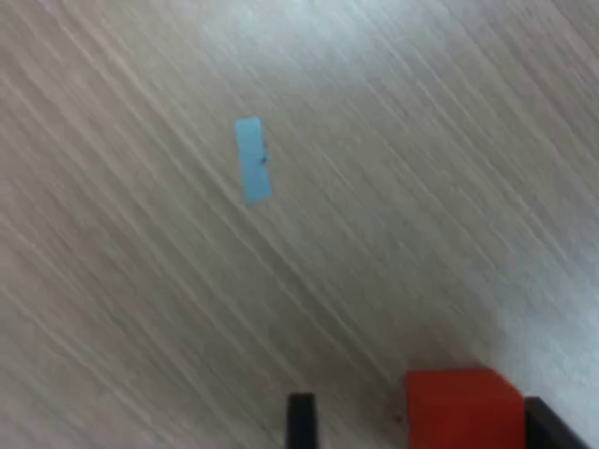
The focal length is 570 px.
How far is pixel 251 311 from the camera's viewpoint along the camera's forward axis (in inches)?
6.57

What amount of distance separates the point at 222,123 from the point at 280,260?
43mm

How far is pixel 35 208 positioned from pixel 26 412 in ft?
0.197

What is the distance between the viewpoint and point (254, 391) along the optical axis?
0.553 ft

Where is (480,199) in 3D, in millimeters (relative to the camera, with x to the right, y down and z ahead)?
(52, -8, 165)

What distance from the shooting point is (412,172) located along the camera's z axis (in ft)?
0.540

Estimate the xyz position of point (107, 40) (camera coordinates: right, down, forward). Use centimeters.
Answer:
(-5.3, -5.2, 16.1)

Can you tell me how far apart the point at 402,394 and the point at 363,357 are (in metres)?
0.016

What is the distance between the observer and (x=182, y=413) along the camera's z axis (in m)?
0.169

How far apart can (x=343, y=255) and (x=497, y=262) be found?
44mm

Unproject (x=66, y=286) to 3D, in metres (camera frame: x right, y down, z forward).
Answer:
(-0.067, 0.017, 0.166)

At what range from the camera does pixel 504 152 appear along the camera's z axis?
16.4cm

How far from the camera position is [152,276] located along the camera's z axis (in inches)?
6.54

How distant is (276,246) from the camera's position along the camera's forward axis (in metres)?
0.166

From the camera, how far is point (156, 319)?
167mm

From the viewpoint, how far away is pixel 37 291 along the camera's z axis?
166 millimetres

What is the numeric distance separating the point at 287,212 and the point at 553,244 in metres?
0.077

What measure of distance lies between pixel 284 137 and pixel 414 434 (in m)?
0.088
